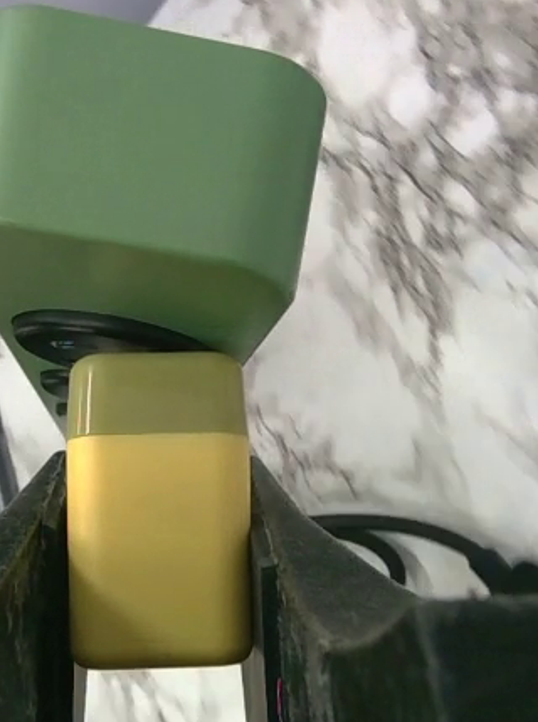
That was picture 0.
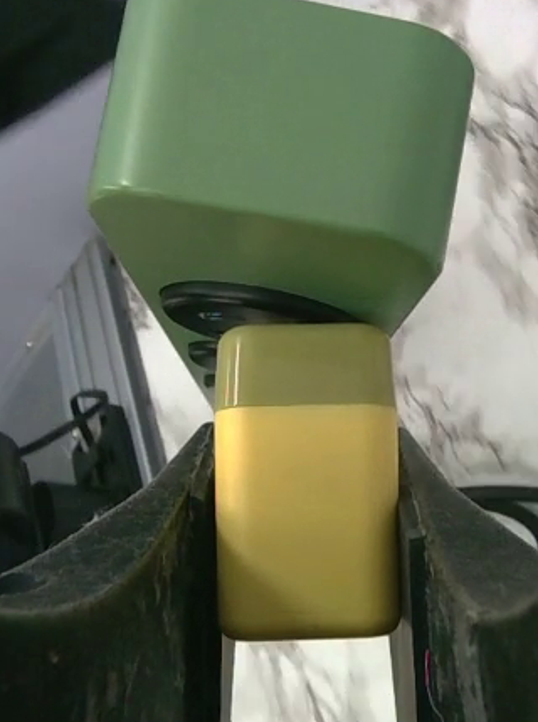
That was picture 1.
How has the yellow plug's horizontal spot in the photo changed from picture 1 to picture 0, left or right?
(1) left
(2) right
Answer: 1
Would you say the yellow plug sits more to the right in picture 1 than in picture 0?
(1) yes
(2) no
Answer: 1
